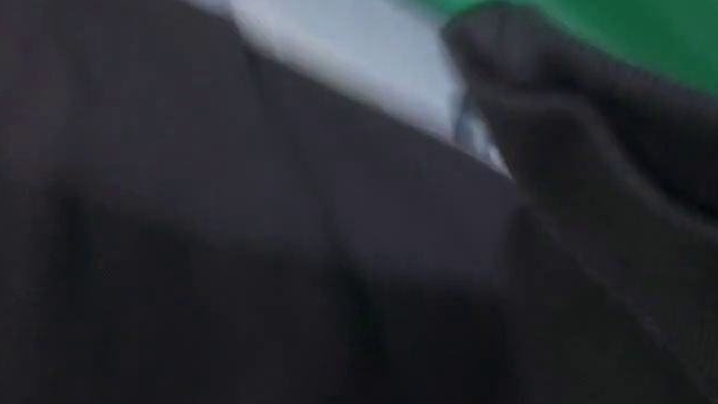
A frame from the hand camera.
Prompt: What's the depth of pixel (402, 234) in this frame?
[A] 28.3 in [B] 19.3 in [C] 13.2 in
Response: C

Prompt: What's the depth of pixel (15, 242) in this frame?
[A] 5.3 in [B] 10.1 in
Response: B

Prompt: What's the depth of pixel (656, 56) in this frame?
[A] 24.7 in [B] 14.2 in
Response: B

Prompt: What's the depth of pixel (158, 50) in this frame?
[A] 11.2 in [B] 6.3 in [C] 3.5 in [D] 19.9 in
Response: A

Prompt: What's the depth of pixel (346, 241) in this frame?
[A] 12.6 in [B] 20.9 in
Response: A

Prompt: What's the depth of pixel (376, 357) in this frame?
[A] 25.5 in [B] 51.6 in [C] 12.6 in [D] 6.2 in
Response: C

